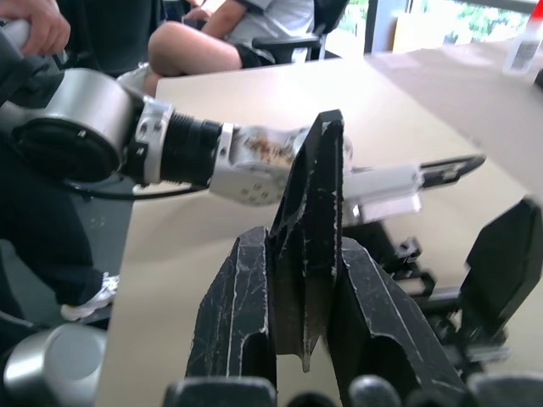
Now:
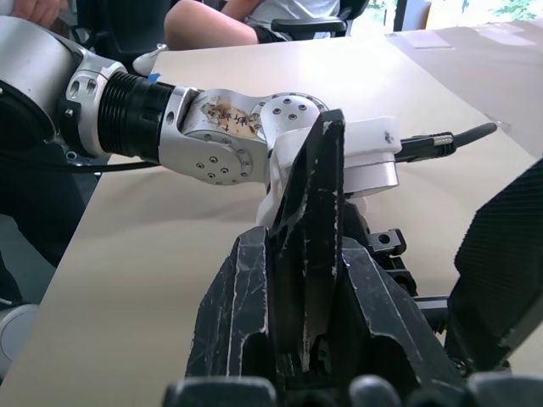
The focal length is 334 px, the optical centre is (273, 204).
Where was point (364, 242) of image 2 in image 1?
[389, 250]
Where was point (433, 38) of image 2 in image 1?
[407, 60]
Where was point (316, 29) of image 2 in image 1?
[294, 45]
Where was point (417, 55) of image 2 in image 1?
[396, 77]
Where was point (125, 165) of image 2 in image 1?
[164, 195]
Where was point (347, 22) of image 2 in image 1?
[322, 36]
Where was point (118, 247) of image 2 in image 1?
[167, 266]
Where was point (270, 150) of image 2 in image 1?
hidden
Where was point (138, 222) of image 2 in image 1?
[180, 244]
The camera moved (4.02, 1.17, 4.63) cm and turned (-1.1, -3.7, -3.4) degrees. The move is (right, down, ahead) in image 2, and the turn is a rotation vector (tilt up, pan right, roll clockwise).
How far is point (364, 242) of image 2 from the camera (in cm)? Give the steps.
In image 1: (389, 250)
Lens distortion: small
With the camera's turn undone = (389, 250) rotated by (1.1, 3.7, 3.4) degrees = (411, 252)
Disparity in x = 411 - 364 = 47 px
Pixels from centre = 411 - 273 = 138 px
Depth = (focal length × move right - pixels from centre × move ahead) / disparity = (334 × 4.02 - 138 × 4.63) / 47 = (1342.68 - 638.94) / 47 = 703.74 / 47 = 15.0 cm
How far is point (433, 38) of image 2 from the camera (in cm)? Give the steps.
In image 1: (407, 60)
Lens distortion: small
With the camera's turn undone = (407, 60) rotated by (1.1, 3.7, 3.4) degrees = (443, 57)
Disparity in y = 57 - 38 = 19 px
Pixels from centre = 57 - 204 = -147 px
Depth = (focal length × move down - pixels from centre × move ahead) / disparity = (334 × 1.17 - (-147) × 4.63) / 19 = (390.78 - (-680.61)) / 19 = 1071.39 / 19 = 56.4 cm
